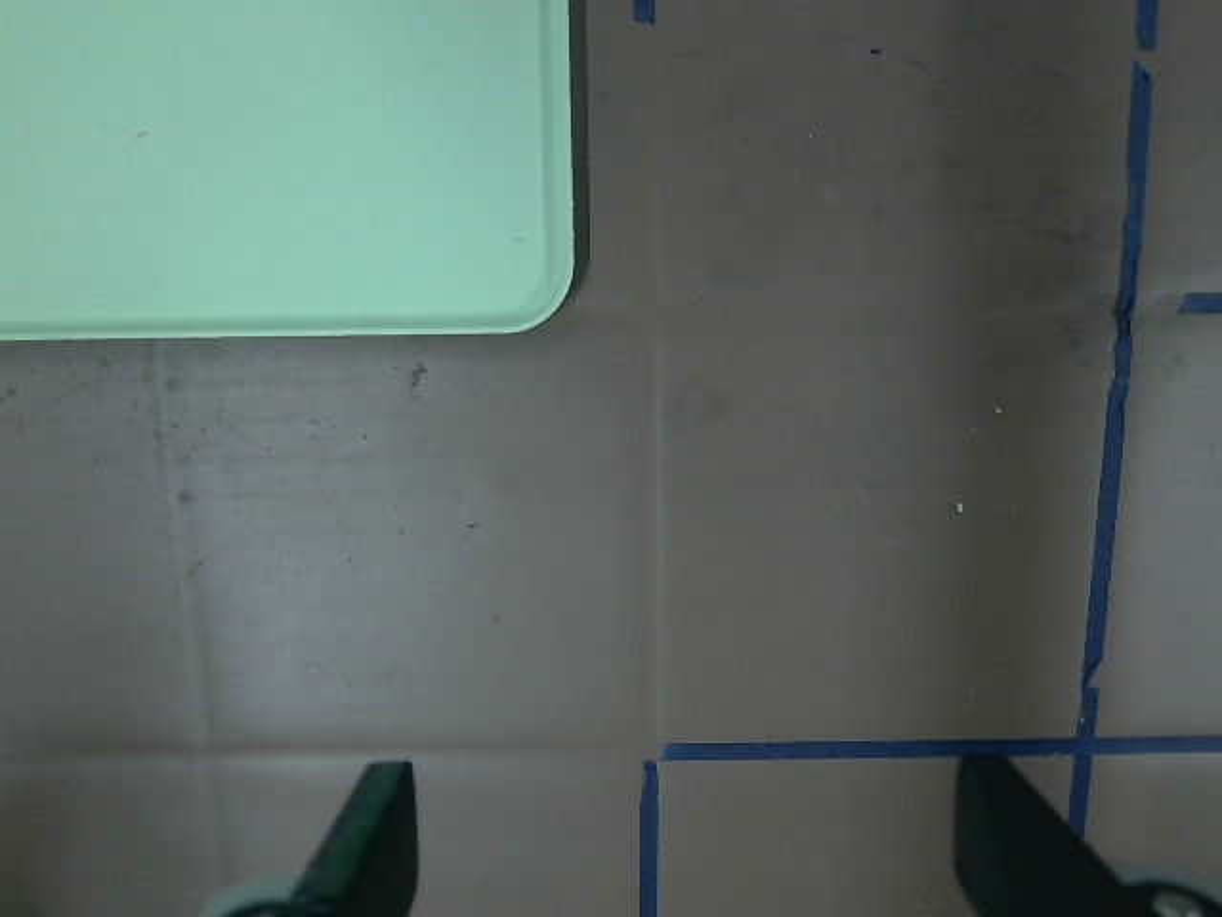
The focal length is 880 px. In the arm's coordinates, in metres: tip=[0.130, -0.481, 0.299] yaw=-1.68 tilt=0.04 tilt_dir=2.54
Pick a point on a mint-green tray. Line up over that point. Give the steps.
Mint-green tray: at (226, 167)
Where the gripper would land: (650, 499)
Gap right in the picture ≈ -0.202 m
Gap up in the picture ≈ 0.168 m
Picture right, in the arm's axes = (cos(yaw), sin(yaw)) = (cos(-1.68), sin(-1.68)) = (-0.109, -0.994)
Picture up, in the arm's axes = (-sin(yaw), cos(yaw)) = (0.994, -0.109)
Move = gap right × picture right + gap up × picture up = -0.202 × (-0.109, -0.994) + 0.168 × (0.994, -0.109) = (0.189, 0.182) m
New position = tip + move = (0.130, -0.481) + (0.189, 0.182) = (0.319, -0.299) m
Length of the move = √(0.189² + 0.182²) = 0.262 m
Lined up before moving (within 0.02 m)? 0.262 ≥ 0.02, so no
